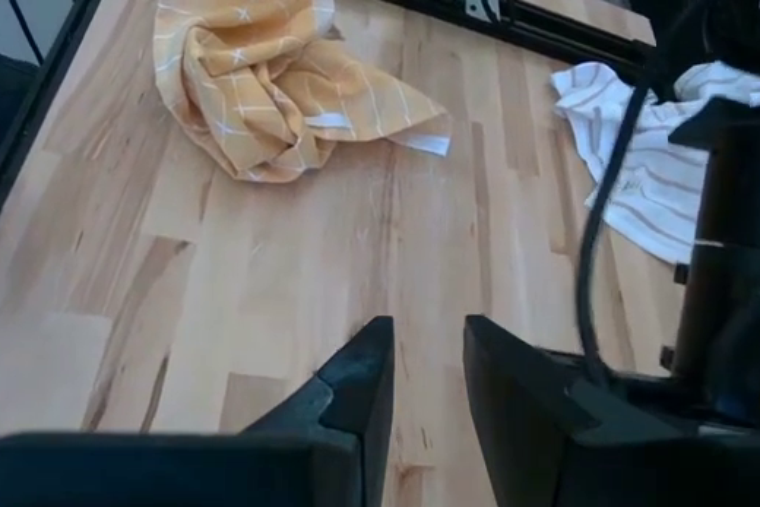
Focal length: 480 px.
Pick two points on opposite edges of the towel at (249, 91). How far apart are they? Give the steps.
Actual span ≈ 23.5 cm
Edges: (160, 91), (417, 91)
Span in the image = 417 - 160 = 257 px
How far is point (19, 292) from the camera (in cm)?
33.5
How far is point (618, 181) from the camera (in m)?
0.581
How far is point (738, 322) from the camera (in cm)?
18.4
